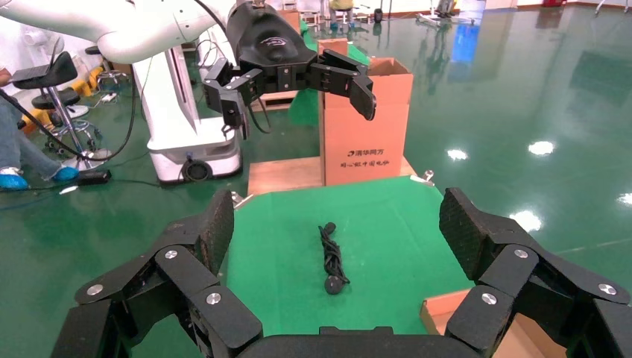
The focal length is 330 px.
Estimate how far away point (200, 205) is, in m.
2.014
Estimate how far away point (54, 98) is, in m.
2.278
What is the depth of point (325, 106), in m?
1.477
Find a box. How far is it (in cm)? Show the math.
Pixel: (361, 142)
Edge pixels: (320, 121), (406, 121)
Size in pixels = 406 - 320 = 86 px
Real size: about 40.7 cm
Distance from the camera = focal length * real size / size in pixels = 330 * 40.7 / 86 = 156.2 cm
